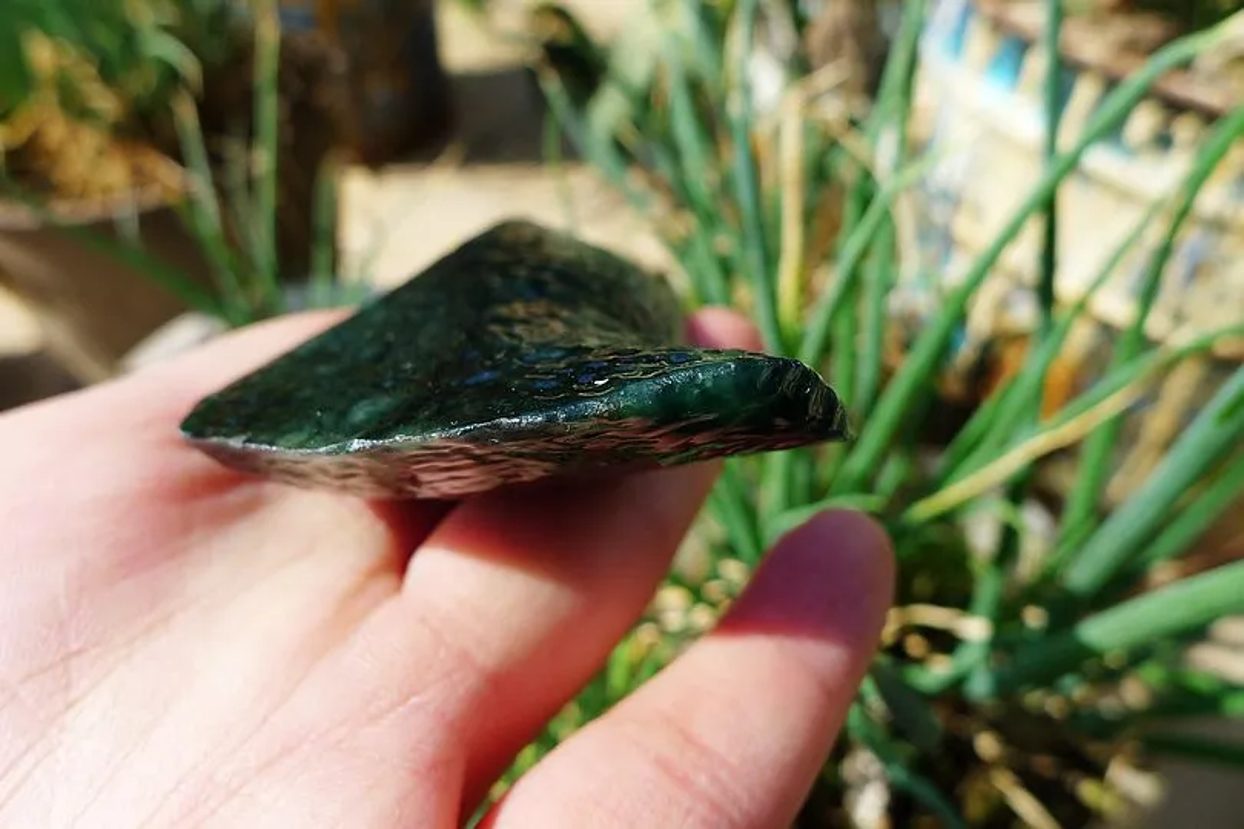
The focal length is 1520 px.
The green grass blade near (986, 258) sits 36.6 cm from the camera.
